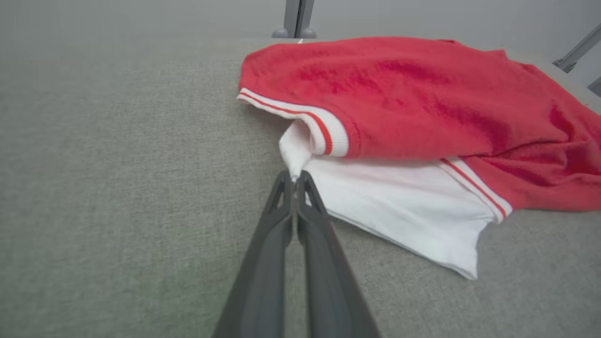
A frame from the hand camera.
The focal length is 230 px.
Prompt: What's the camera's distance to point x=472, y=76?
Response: 158 mm

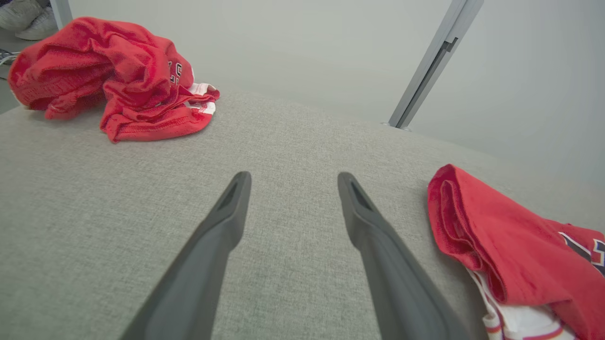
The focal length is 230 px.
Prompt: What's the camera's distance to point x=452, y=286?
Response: 183 mm

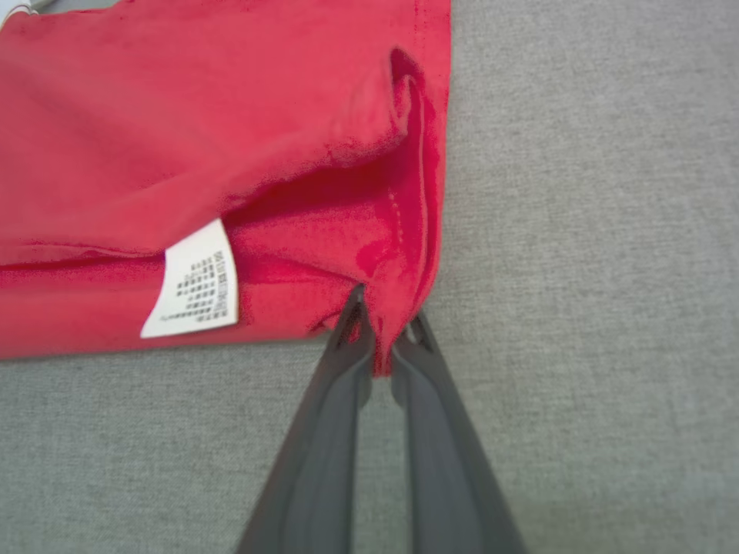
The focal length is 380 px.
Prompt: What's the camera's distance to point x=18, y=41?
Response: 231 mm

